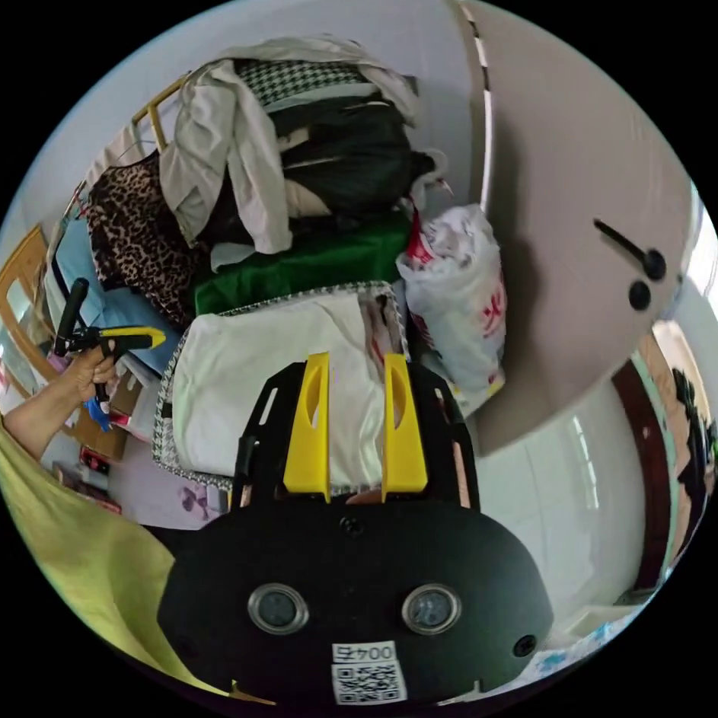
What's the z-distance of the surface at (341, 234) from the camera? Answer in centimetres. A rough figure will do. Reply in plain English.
In this image, the depth of the surface at (341, 234) is roughly 40 cm.
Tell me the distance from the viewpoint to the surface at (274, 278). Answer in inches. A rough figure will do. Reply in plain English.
Measured from the camera, the surface at (274, 278) is 17 in away.
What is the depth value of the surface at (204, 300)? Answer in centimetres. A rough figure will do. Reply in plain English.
The surface at (204, 300) is at a depth of 44 cm.
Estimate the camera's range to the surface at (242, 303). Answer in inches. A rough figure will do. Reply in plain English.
In this image, the depth of the surface at (242, 303) is roughly 18 in.
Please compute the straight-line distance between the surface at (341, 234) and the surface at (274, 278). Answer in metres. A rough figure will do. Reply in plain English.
The Euclidean distance from the surface at (341, 234) to the surface at (274, 278) measures 0.17 m.
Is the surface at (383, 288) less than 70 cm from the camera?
yes
